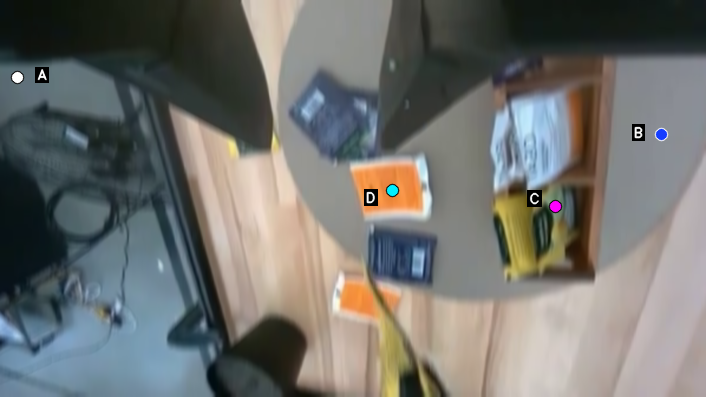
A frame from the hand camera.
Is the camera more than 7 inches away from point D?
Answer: yes
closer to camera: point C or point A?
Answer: Of the two, point C and point A, the one nearest the camera is point C.
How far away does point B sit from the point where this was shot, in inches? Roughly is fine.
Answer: Along the camera's viewing axis, point B is 12 inches out.
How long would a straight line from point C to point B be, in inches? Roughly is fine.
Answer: From point C to point B it is 4 inches.
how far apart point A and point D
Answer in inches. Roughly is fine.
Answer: Going straight from point A to point D covers 82 inches.
